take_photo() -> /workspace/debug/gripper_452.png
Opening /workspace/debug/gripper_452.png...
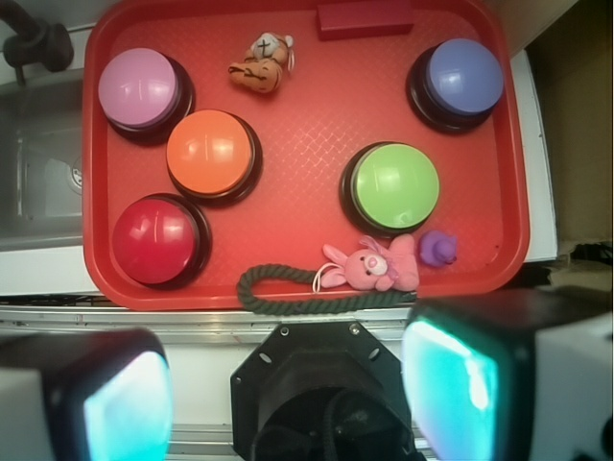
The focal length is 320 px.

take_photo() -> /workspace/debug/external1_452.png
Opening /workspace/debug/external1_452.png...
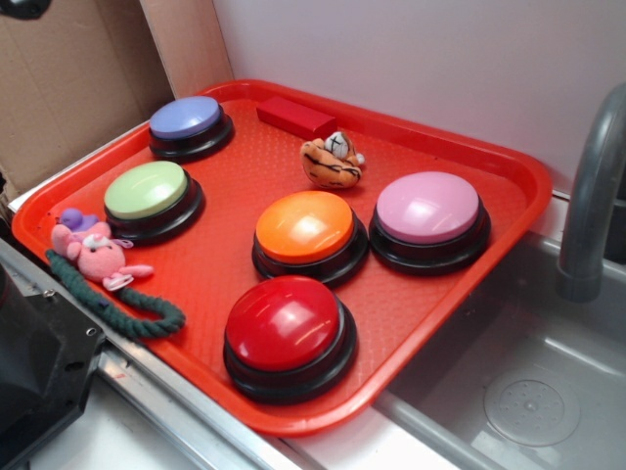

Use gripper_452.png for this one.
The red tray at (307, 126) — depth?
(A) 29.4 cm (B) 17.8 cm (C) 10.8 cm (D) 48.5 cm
A
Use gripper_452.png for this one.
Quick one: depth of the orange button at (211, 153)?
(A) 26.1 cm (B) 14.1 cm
A
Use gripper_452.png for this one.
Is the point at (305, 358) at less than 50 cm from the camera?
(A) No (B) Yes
B
